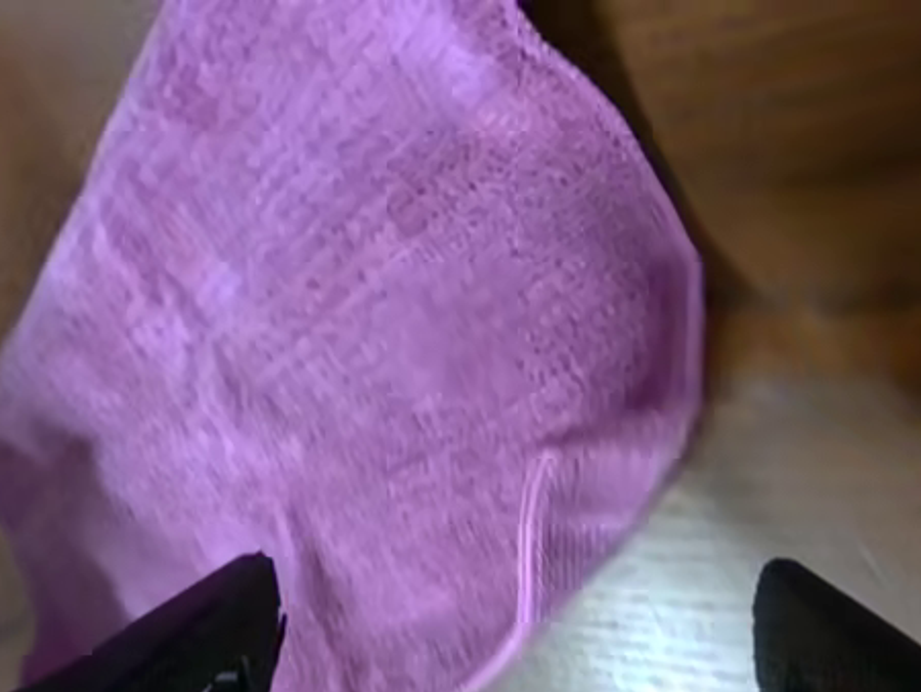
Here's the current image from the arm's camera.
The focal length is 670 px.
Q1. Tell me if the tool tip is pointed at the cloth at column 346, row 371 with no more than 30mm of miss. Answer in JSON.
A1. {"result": false}

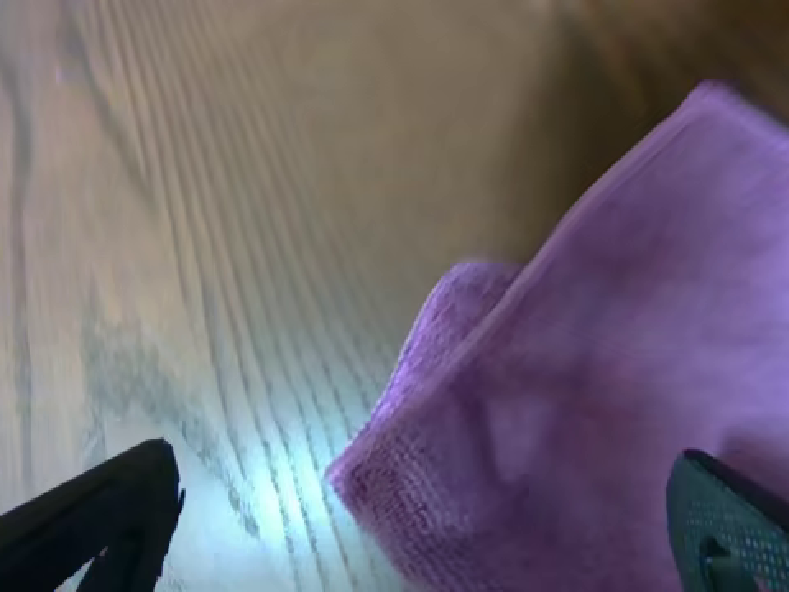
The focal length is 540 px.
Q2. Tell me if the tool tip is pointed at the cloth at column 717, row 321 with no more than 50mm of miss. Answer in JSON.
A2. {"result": false}

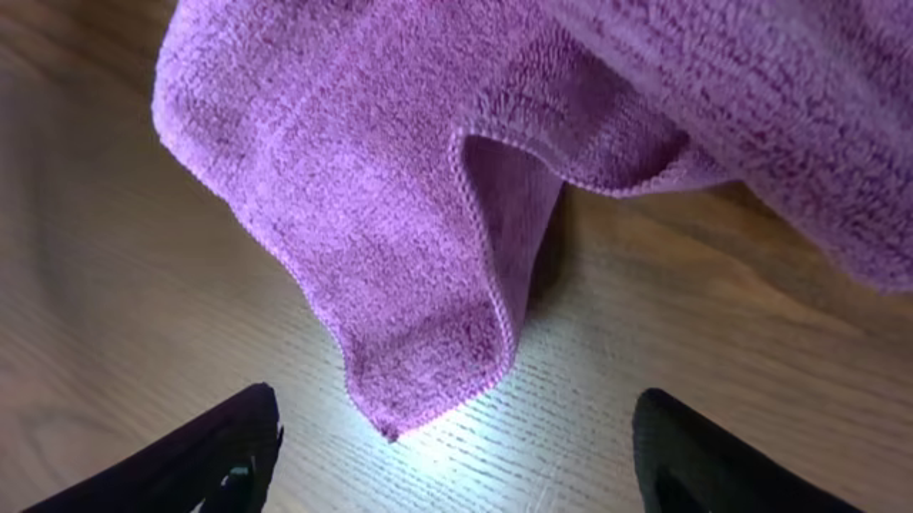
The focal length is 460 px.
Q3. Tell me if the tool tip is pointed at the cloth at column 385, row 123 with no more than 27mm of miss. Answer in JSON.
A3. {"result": false}

